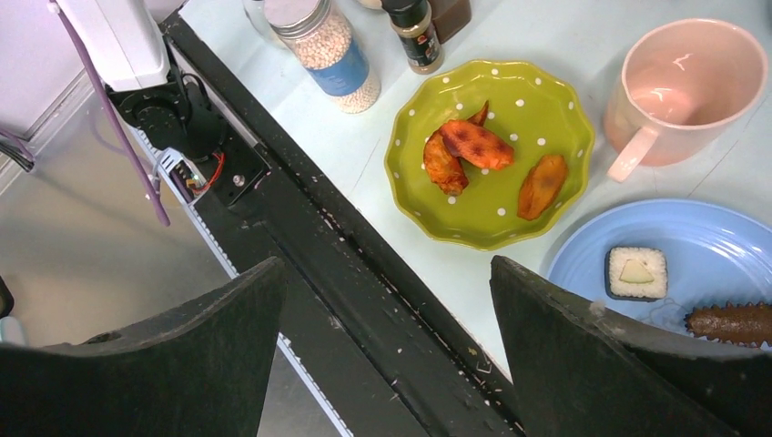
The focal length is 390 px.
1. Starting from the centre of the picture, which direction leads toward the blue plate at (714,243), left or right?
Right
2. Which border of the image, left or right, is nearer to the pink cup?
Right
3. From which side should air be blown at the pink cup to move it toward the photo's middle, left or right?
Right
